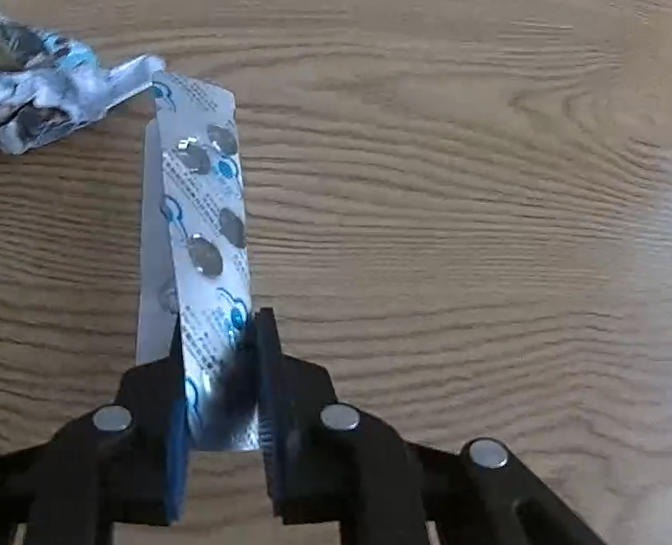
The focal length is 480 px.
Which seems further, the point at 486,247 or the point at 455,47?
the point at 455,47

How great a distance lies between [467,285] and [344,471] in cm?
9.6

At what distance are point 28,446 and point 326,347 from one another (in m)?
0.097

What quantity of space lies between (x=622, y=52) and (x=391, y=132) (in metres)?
0.175

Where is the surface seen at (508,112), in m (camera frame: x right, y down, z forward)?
(0.077, -0.065, 0.190)

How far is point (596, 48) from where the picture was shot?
22.2 centimetres

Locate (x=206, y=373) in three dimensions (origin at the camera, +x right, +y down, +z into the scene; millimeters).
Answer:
(-27, 23, 101)

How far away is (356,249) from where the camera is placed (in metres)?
0.157

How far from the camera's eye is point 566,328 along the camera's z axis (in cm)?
15.7

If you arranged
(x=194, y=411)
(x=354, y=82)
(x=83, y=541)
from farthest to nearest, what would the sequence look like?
(x=354, y=82) → (x=194, y=411) → (x=83, y=541)

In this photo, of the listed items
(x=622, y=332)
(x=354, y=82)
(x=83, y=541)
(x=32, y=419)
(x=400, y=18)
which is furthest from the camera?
(x=400, y=18)

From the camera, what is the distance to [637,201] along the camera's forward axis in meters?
0.183

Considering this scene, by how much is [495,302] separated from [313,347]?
6.3 cm

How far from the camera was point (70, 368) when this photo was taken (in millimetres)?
130

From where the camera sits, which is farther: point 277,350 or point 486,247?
point 486,247

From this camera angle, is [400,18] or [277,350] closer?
[277,350]

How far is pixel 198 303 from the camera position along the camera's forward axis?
0.107 meters

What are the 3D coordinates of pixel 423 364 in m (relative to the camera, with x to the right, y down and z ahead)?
(0.028, 0.028, 0.146)

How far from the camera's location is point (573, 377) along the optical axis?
0.150 metres

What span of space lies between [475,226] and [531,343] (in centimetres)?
4.6

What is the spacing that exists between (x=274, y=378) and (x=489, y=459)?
4.4cm

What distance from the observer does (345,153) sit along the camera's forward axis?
0.562 ft

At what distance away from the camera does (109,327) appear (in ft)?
0.447
